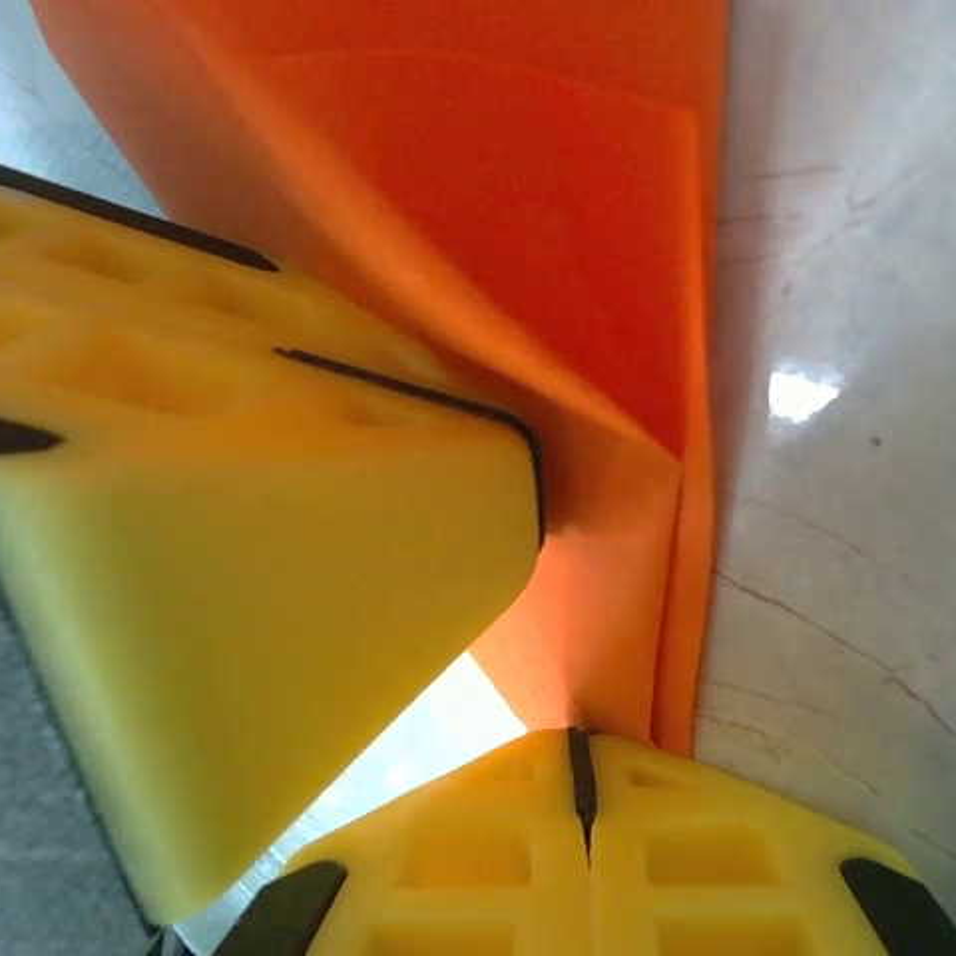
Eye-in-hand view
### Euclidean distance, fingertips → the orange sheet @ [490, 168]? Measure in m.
0.068 metres

